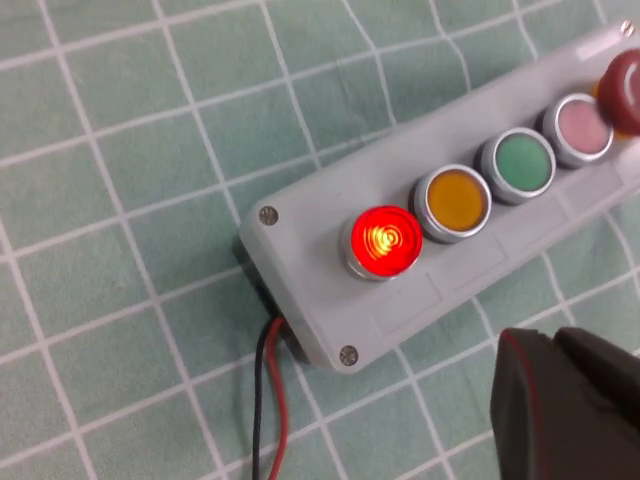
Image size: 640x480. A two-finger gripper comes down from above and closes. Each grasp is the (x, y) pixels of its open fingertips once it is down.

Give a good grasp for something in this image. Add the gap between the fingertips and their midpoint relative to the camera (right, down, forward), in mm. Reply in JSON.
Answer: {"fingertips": [[344, 187], [402, 305]], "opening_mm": 47, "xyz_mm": [22, -1, 218]}

